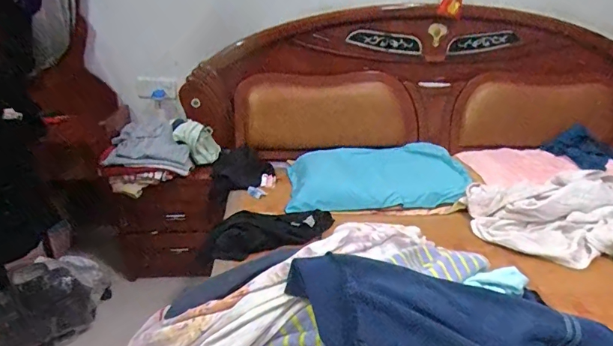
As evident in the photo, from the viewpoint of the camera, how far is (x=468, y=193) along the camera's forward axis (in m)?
1.501

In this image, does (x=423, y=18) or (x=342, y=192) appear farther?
(x=423, y=18)

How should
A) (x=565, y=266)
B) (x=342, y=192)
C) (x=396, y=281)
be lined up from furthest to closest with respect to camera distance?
(x=342, y=192) > (x=565, y=266) > (x=396, y=281)

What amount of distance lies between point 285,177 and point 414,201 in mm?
518

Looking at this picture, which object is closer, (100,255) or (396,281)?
(396,281)

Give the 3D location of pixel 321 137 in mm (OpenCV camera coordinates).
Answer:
(67, -161, 1924)

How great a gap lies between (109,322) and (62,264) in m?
0.271

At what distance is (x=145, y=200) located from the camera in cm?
160.7

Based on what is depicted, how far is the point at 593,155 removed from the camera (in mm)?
1729

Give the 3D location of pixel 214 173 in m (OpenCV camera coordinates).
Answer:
(-0.370, 0.003, 1.704)

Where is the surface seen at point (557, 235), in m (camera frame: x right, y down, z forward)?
(0.771, 0.191, 1.300)

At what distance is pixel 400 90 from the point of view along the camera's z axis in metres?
1.893

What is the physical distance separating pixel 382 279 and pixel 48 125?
132.6cm

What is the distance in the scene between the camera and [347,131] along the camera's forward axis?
75.94 inches

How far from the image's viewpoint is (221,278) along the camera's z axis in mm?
1392

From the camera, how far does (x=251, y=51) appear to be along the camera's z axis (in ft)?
5.756

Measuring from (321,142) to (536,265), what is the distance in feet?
3.252

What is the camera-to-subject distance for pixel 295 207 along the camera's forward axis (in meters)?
1.515

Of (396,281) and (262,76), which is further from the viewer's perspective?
(262,76)

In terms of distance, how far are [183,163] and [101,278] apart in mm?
494

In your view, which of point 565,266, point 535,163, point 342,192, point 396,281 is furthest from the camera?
point 535,163

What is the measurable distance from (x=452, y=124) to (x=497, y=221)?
0.603 m

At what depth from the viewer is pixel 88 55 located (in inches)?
66.31
